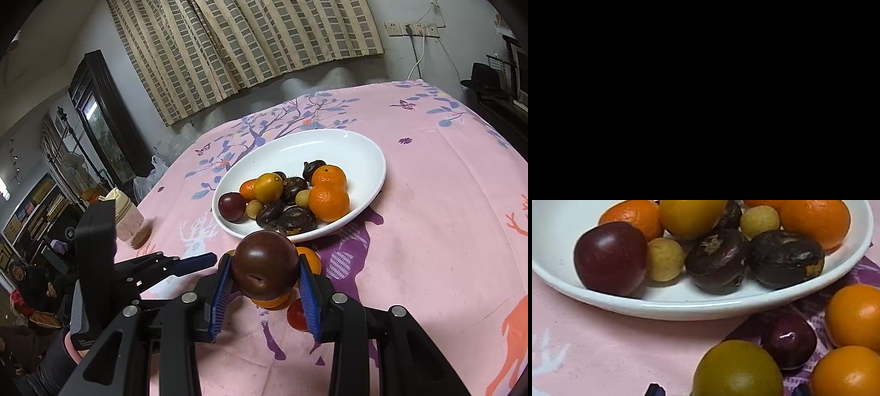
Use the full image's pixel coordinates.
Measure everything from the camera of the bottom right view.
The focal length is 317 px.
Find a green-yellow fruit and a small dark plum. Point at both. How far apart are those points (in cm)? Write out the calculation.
Green-yellow fruit: at (738, 387), depth ≈ 11.3 cm
Small dark plum: at (789, 341), depth ≈ 13.6 cm
Gap in the image plane ≈ 2.8 cm
Depth gap = 13.6 - 11.3 = 2.3 cm
Straight-line distance = sqrt(gap in the image plane^2 + depth gap^2) = sqrt(2.8^2 + 2.3^2) = 3.6 cm
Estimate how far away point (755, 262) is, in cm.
16.6
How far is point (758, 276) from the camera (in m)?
0.168
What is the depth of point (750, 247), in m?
0.166
